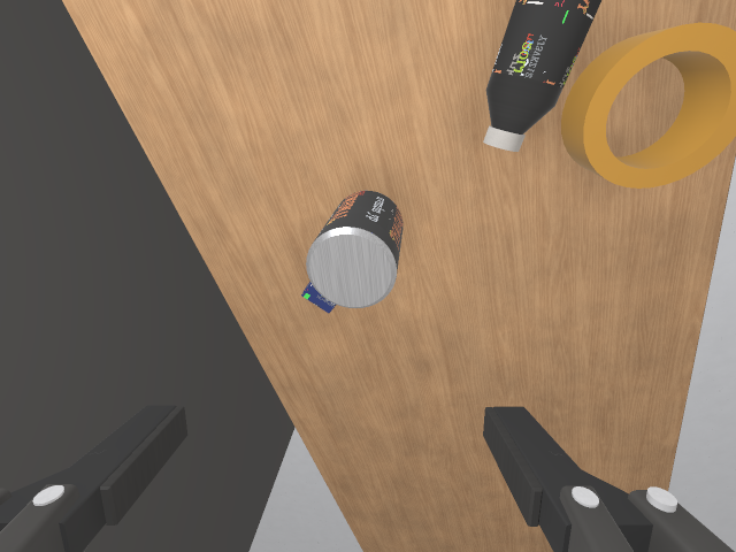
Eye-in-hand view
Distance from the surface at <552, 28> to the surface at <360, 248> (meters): 0.194 m
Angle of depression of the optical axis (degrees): 60 deg
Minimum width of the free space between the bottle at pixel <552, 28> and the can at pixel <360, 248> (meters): 0.097 m
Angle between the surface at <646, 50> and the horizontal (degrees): 1 deg
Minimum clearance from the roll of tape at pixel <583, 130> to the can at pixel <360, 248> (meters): 0.157 m
